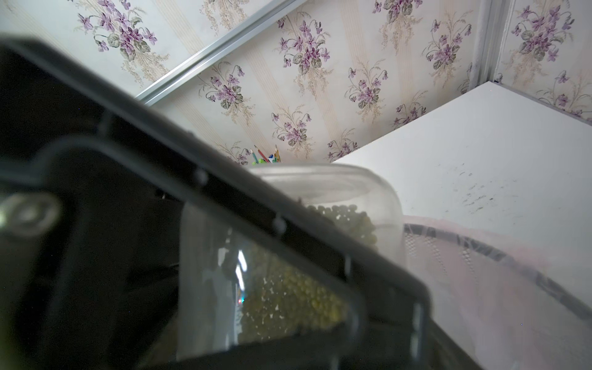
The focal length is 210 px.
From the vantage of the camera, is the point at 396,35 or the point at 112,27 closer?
the point at 112,27

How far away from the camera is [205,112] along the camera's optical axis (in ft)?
1.79

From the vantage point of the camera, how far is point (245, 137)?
611mm

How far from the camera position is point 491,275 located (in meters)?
0.14

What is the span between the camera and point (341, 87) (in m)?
0.57

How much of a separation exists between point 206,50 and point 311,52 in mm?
239

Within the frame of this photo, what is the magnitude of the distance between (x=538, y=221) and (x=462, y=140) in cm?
22.0

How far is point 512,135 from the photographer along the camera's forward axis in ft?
1.50

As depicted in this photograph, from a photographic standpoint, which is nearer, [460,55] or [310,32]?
[310,32]

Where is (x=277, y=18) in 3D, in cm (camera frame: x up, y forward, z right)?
(31.2, 41.9, -4.2)

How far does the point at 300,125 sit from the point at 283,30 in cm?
22.5

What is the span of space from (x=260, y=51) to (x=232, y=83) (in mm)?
98

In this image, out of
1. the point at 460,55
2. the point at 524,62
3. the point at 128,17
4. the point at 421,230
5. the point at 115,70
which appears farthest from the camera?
the point at 460,55

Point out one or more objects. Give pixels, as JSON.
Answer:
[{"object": "tilted jar", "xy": [359, 205]}]

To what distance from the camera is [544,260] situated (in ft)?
0.40

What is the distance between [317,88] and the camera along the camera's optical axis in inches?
21.94

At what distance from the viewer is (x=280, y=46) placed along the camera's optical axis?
1.572 feet

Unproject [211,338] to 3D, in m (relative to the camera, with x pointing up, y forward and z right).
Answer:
(-0.061, 0.088, -0.037)
